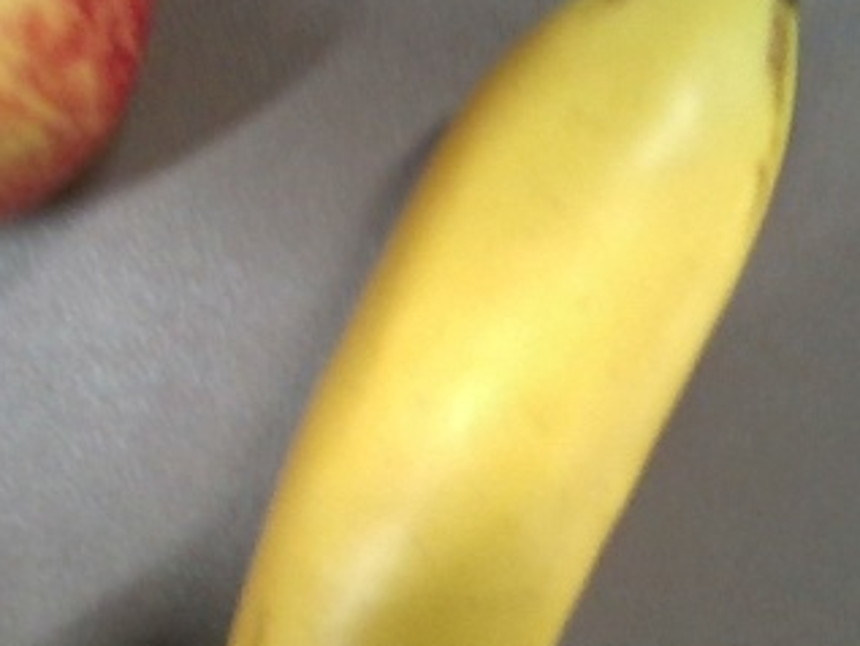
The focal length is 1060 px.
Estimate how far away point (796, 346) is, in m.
0.14
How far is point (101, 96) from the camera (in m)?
0.10
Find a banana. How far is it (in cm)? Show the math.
Position in the image: (557, 272)
Edges: (306, 423), (612, 526)
Apparent size = sqrt((612 - 306)**2 + (526 - 423)**2) = 323 px
Physical size ~ 3.6 cm
Distance from the camera = focal length * physical size / apparent size = 1060 * 3.6 / 323 = 11.8 cm
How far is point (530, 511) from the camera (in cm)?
11.1
